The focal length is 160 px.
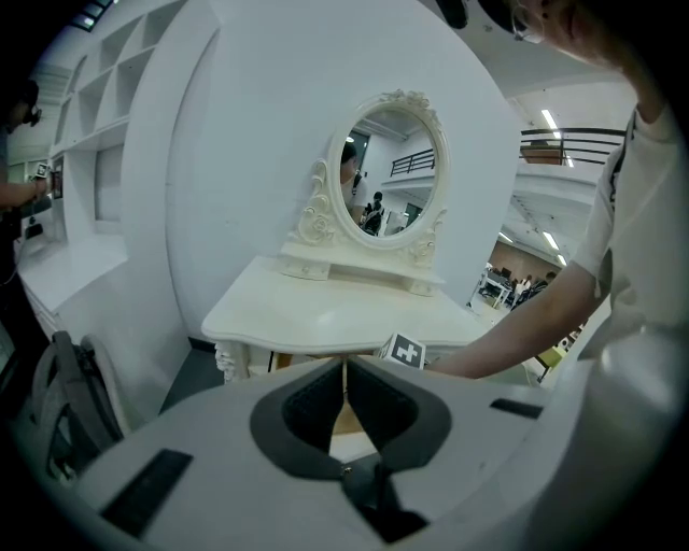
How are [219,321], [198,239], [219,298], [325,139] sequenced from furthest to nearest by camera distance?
1. [219,298]
2. [198,239]
3. [325,139]
4. [219,321]

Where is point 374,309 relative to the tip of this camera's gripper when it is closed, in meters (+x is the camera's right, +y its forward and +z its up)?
(0.098, 0.405, -0.053)

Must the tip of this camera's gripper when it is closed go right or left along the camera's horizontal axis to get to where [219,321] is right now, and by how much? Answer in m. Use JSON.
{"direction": "left", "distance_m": 0.277}

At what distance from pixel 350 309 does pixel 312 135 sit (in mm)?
661

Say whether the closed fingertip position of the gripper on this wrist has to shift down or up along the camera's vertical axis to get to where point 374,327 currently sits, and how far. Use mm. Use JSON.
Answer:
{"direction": "down", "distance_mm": 86}

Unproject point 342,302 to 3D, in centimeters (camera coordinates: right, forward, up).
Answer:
(0.5, 50.7, -8.3)

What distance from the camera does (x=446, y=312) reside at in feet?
2.032

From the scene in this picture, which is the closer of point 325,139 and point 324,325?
point 324,325

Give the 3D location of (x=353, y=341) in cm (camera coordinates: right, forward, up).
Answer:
(2.9, 36.3, -15.2)

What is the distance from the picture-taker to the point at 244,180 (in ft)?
1.792

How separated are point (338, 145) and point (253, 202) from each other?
40.3 cm

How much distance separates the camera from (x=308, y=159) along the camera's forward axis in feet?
1.800

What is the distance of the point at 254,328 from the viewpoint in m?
0.319

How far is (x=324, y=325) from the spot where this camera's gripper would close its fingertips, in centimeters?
29.4

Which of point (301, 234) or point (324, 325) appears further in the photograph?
point (301, 234)

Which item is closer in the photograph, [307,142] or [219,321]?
[219,321]

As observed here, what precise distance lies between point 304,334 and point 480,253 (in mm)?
1177

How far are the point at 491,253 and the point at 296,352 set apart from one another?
53.15 inches

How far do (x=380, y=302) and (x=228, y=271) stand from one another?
27.26 inches

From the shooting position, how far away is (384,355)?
0.237m

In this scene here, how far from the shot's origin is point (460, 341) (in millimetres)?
448

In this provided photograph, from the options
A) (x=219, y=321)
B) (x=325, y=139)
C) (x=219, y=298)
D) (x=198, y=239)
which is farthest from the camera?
(x=219, y=298)

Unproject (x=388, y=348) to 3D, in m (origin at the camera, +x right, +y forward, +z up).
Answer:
(0.075, 0.243, -0.115)

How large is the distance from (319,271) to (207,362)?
1.013m

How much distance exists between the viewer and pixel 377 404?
0.231 feet

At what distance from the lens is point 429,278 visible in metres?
0.702

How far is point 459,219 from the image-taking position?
0.737 m
